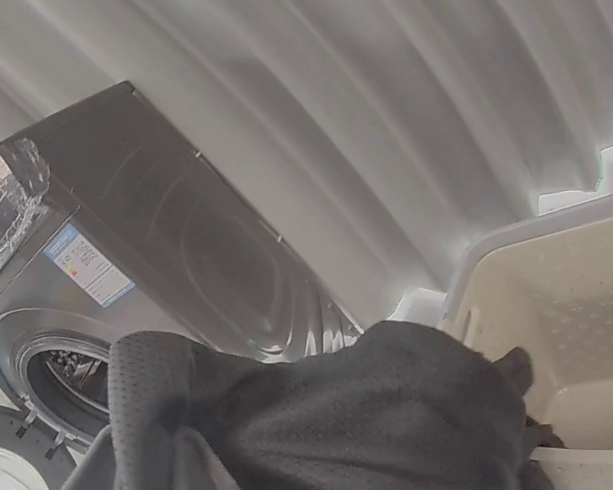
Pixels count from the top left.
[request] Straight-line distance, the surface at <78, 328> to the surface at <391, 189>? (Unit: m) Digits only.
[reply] 0.64
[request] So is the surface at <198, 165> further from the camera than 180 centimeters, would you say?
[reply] No
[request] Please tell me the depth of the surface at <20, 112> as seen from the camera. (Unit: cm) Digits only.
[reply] 77
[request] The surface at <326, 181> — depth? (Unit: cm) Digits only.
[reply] 88
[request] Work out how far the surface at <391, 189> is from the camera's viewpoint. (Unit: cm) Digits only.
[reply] 84
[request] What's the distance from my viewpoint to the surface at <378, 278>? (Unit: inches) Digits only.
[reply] 39
